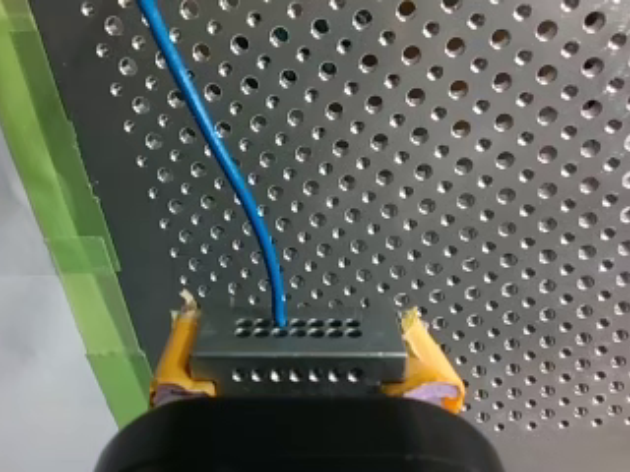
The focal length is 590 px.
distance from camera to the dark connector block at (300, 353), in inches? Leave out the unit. 4.4
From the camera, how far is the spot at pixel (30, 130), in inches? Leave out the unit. 12.8
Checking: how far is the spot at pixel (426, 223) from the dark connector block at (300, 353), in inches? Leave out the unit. 9.0
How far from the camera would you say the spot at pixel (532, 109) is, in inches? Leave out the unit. 11.6
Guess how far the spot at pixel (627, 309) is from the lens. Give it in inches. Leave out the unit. 13.7
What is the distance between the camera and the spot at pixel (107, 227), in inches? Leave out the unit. 13.8
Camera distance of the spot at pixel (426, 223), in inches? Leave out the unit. 13.0
